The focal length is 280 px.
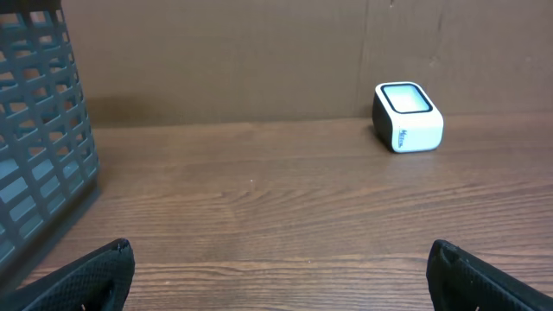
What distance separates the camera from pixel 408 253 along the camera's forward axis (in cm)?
29.9

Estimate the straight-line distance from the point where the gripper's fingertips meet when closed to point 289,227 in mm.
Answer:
251

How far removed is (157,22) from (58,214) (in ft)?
1.294

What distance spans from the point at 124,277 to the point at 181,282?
0.703 ft

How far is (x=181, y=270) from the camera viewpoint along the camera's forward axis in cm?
29.2

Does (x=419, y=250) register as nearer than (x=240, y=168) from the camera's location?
Yes

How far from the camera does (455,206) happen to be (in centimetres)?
35.9

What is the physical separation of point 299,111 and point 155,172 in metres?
0.325

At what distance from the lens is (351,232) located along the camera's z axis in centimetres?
32.8

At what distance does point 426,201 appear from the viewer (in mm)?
369

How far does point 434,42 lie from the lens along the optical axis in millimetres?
552

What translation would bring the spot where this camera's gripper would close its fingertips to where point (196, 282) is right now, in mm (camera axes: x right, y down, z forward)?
(-80, 92, 184)

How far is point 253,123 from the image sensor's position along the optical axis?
2.027ft

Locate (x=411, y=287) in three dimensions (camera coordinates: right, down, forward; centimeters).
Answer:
(12.8, 12.5, 26.5)

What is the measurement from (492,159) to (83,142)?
2.014 feet

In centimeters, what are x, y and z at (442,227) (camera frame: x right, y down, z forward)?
(19.5, 8.4, 32.9)

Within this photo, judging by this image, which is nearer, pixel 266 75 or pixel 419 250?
pixel 419 250

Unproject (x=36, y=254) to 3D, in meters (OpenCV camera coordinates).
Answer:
(-0.265, 0.108, 0.305)

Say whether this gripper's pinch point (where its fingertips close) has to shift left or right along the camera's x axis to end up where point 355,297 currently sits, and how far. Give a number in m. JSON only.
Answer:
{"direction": "right", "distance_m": 0.073}

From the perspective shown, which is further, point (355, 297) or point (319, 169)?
point (319, 169)

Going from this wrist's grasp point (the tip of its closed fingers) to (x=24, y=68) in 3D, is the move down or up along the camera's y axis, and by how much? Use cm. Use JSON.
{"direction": "up", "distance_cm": 11.9}

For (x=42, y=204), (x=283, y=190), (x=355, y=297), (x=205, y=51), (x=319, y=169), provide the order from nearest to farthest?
(x=355, y=297) → (x=42, y=204) → (x=283, y=190) → (x=319, y=169) → (x=205, y=51)

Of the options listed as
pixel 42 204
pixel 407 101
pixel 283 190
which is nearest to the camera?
pixel 42 204

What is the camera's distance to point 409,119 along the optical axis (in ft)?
1.502

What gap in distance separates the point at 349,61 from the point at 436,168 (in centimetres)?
27.1

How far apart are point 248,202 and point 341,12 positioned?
1.307 ft

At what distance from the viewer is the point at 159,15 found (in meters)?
0.536
